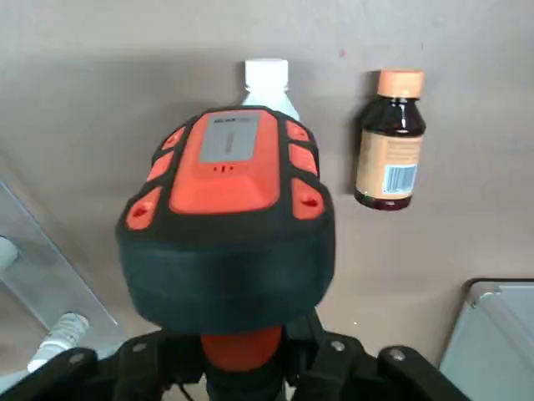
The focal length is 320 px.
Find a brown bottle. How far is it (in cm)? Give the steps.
Position in the image: (388, 142)
Opposite edges: (383, 209), (400, 70)
Size in the image = √((400 − 383)² + (209 − 70)²) = 140 px
Physical size ≈ 9.7 cm
Distance from the camera = focal length × physical size ÷ size in the image = 320 × 9.7 ÷ 140 = 22.2 cm
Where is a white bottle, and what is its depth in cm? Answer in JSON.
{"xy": [266, 79], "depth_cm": 20.9}
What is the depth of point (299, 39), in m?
0.228
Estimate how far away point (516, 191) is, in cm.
28.7
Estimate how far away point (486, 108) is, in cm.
25.3
